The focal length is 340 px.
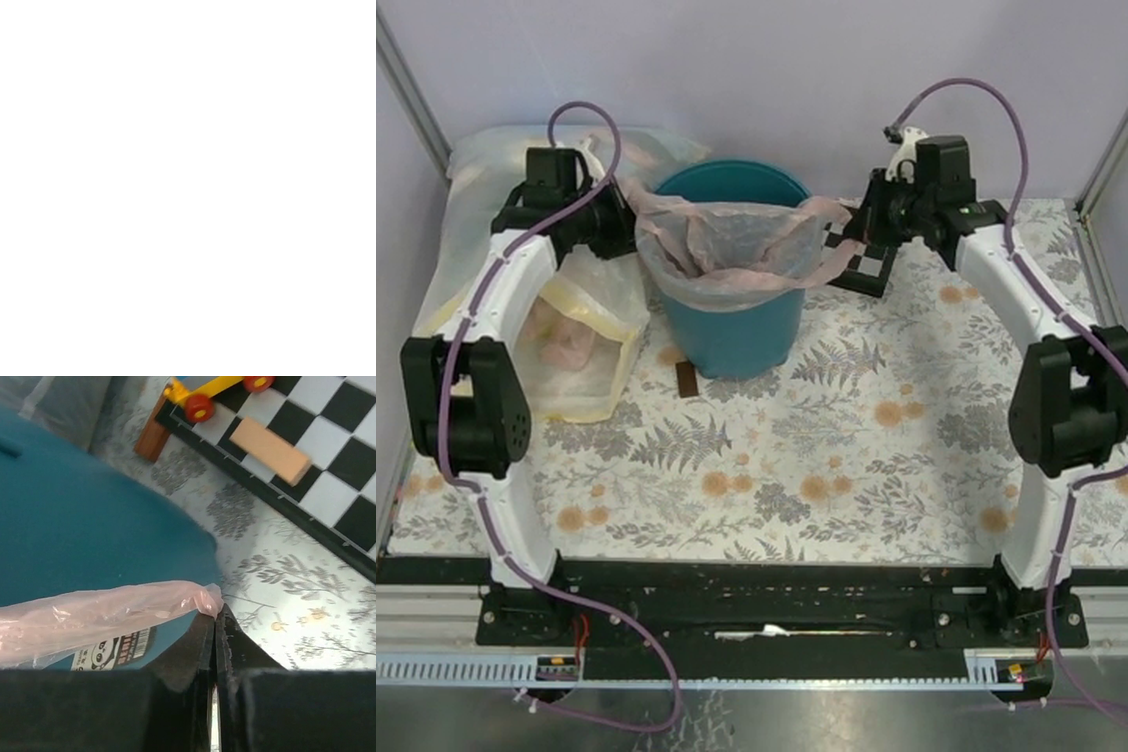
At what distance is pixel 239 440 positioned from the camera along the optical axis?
0.306 m

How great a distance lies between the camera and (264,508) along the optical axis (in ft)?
1.125

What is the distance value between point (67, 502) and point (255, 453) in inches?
7.41

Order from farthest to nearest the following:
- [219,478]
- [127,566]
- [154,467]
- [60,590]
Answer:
[154,467] → [219,478] → [127,566] → [60,590]

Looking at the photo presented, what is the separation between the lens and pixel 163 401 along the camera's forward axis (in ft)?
1.293

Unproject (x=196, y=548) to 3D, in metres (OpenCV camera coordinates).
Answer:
(0.008, -0.014, 0.288)

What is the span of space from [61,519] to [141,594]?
0.203 feet

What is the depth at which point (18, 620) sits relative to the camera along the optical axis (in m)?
0.118

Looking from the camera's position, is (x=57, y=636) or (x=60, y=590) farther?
(x=60, y=590)

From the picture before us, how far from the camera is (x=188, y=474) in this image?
39.5cm

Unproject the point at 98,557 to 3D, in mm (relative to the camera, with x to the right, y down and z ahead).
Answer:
(-45, -3, 178)

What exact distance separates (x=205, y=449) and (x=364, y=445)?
150 mm

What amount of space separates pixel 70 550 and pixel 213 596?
73 mm

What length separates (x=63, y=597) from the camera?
125 millimetres

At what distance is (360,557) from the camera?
0.850 feet

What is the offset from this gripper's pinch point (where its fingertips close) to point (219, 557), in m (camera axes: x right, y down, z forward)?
(0.022, -0.027, 0.218)

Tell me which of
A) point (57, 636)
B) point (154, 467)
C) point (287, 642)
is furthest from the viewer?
point (154, 467)

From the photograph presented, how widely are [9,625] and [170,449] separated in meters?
0.336

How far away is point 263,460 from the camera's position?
0.294 meters

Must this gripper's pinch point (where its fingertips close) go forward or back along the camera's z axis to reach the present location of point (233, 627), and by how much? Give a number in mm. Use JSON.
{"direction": "back", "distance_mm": 39}

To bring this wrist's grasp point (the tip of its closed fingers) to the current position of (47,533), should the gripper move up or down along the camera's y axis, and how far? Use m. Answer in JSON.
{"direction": "up", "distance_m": 0.033}

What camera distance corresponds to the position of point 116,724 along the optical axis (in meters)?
0.031

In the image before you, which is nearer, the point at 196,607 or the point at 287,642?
the point at 196,607

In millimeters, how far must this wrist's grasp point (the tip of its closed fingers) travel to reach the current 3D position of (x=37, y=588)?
74

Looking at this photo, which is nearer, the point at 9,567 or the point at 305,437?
the point at 9,567

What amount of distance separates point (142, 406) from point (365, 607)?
0.356 m

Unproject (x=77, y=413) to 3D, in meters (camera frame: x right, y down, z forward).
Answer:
(-0.121, -0.166, 0.385)
